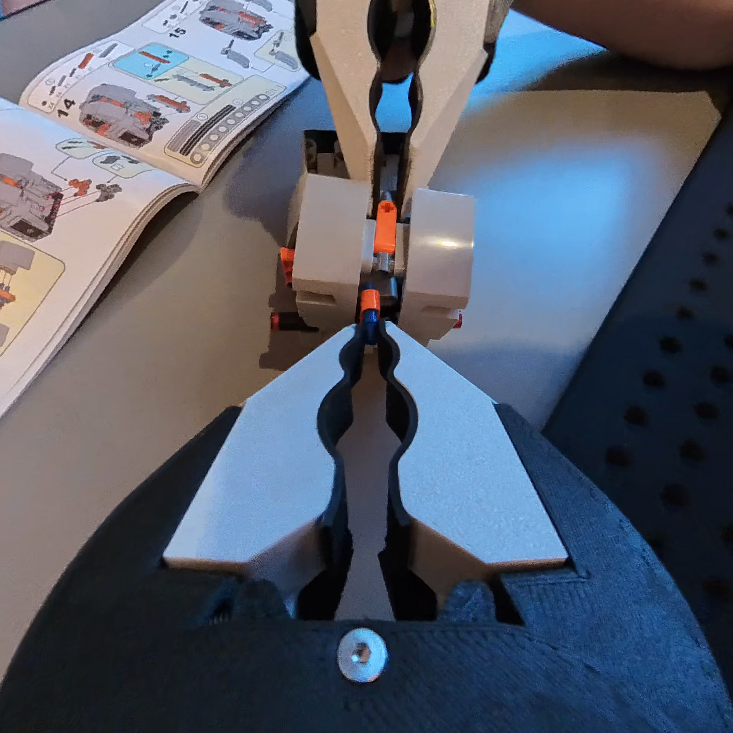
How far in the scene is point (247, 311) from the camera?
0.203 m

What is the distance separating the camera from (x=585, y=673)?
4.8 centimetres

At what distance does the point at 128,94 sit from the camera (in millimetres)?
246

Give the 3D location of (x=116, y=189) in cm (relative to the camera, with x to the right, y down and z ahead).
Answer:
(-11.9, -8.5, 20.3)

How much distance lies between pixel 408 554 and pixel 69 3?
1.359 feet

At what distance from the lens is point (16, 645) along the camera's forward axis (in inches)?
5.72

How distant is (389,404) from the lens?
4.24 inches

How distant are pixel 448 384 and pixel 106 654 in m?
0.079

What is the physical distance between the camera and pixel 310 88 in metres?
0.273

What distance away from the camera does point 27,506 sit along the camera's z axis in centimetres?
16.3

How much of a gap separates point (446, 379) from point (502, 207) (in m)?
0.178

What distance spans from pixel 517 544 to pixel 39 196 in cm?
24.8

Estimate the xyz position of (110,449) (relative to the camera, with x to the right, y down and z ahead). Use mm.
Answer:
(-104, 34, 173)

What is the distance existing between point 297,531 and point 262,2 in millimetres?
379

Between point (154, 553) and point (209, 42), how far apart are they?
0.335 meters

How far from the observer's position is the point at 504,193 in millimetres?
246

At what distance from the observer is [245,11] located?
0.298 m

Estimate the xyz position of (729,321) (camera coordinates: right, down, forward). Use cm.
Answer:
(17.2, -2.1, 19.3)
